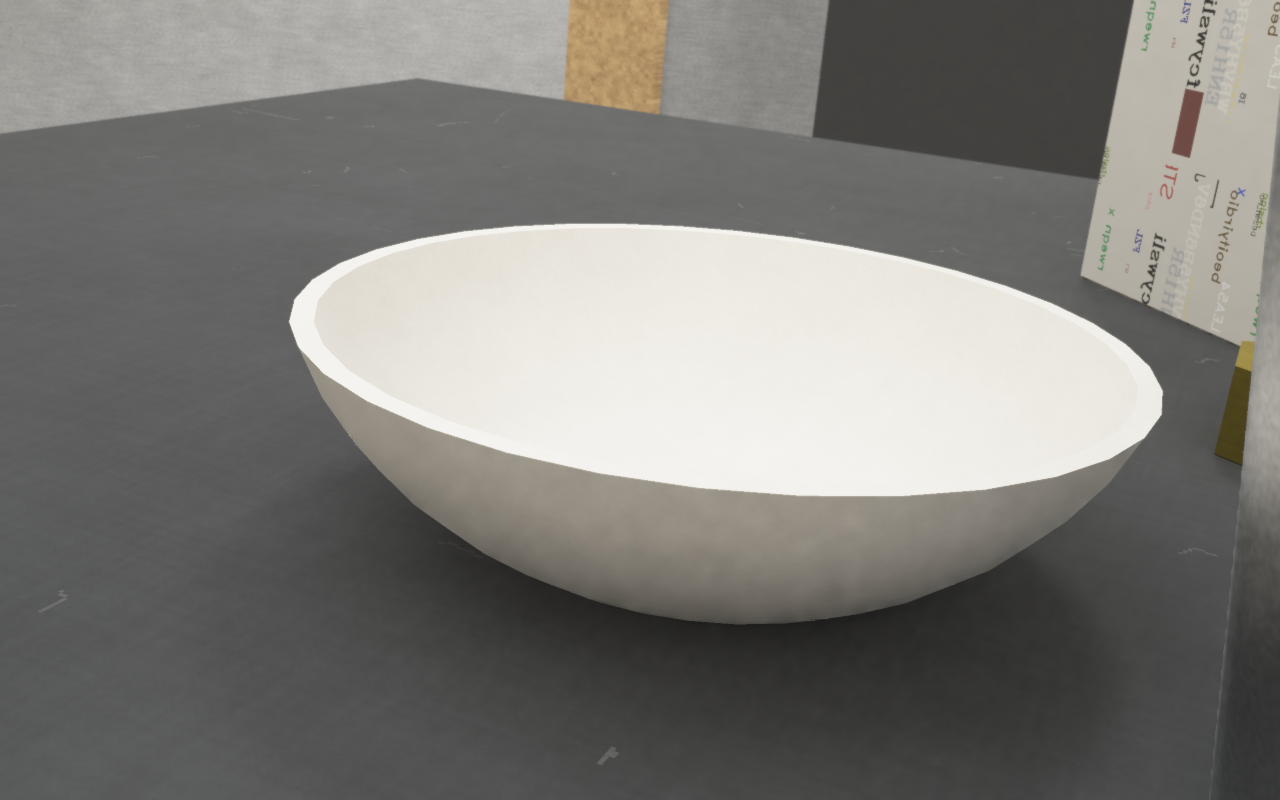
1. What depth would a depth sensor at the camera report for pixel <1022, 419>?
Looks like 203 mm.
2. Where along the depth axis is the bowl at <722, 403>, counting from the camera?
Looks like 231 mm.
3. Depth to pixel <1105, 651>, please.
The depth is 176 mm.
4. Is pixel <801, 194> more remote from the camera than pixel <737, 508>?
yes
5. What distance is pixel <911, 430> from the camera at?
217 mm, roughly.
6. depth from camera for pixel <794, 243>
The depth is 239 mm.
7. how far away is pixel <1241, 416> from the camera in this shot
It's about 241 mm away.
